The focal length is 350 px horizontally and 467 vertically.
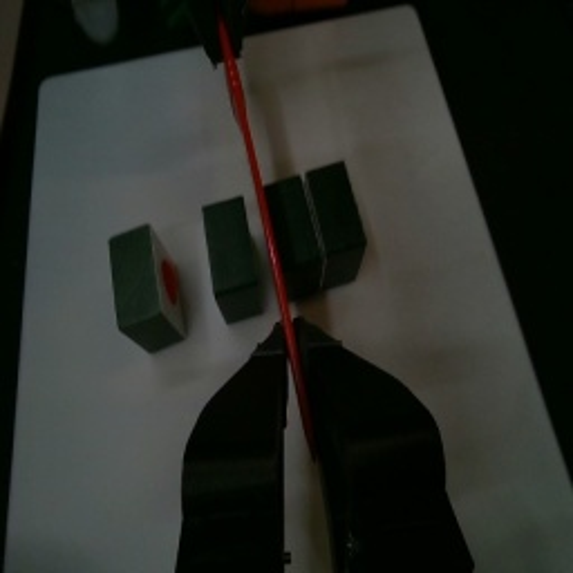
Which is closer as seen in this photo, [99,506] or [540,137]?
[99,506]

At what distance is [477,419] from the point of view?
18.9cm

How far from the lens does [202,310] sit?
20.1 cm

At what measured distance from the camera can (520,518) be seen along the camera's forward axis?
17.8 cm

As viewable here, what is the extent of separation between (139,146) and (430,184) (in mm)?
186

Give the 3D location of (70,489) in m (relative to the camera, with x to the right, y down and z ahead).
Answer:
(-0.112, 0.078, 0.180)

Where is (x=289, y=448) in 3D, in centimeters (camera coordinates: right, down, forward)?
(0.2, 6.1, 17.9)

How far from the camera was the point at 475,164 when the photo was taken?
0.223 meters

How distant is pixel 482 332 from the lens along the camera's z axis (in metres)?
0.199

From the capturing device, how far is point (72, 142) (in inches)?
8.82

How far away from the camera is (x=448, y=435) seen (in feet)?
0.614

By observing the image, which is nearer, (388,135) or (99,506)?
(99,506)

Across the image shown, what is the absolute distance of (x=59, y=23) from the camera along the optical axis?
0.245m

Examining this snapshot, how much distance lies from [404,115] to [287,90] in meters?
0.078

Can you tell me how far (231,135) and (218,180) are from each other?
25 mm

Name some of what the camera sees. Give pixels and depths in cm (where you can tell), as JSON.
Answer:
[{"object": "white board", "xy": [412, 137], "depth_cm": 22.6}, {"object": "thin red knife", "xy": [265, 215]}]

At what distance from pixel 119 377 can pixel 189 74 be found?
0.503ft
